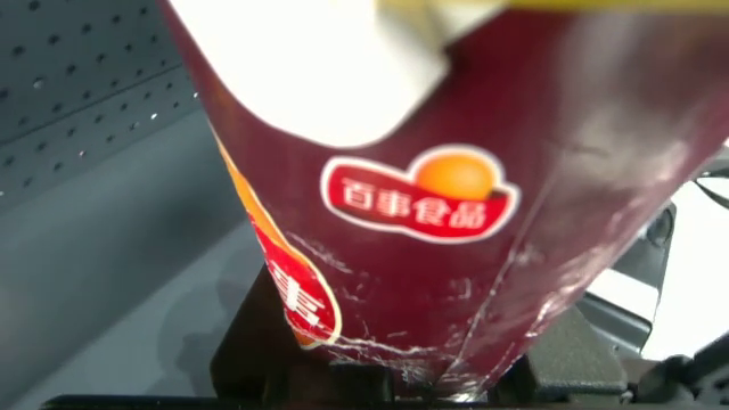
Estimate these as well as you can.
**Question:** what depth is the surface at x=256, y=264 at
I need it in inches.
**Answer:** Approximately 11.8 in.

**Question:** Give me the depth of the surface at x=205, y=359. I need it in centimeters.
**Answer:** It's roughly 25.2 cm from the lens.

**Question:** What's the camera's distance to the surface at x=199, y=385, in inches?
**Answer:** Somewhere near 9.5 in.

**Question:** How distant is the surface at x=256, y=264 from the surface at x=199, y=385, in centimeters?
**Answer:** Around 9.5 cm.

